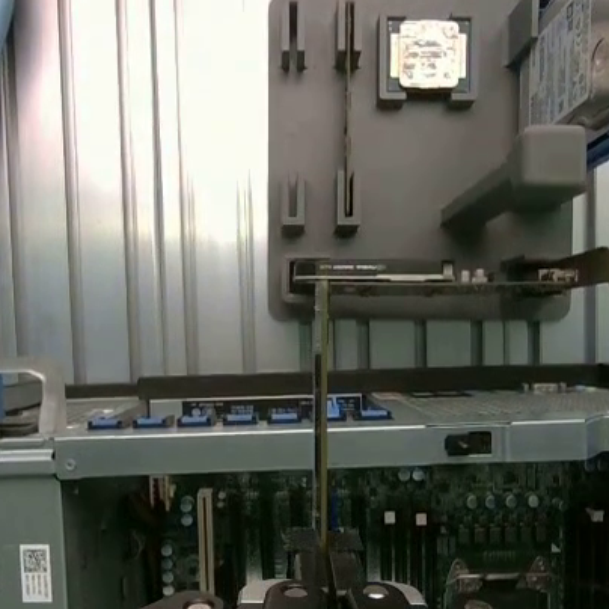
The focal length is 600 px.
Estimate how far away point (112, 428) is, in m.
0.266
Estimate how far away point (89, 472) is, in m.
0.248
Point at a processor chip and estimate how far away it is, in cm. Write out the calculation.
Pixel: (431, 52)
Endpoints: (398, 55), (462, 55)
Size in the image = 462 - 398 = 64 px
True size ≈ 4.2 cm
Depth = focal length · true size / size in the image = 600 · 4.2 / 64 = 39.4 cm
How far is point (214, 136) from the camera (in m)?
0.406
